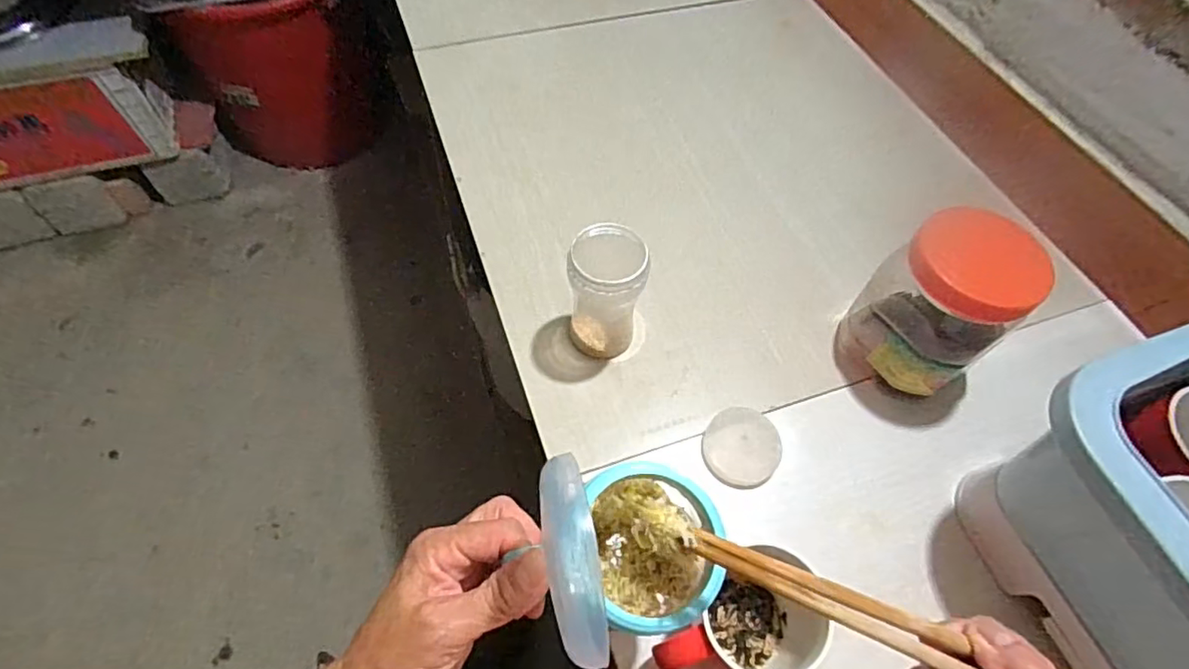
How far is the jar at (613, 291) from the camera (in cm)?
49.7
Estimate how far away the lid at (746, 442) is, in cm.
48.1
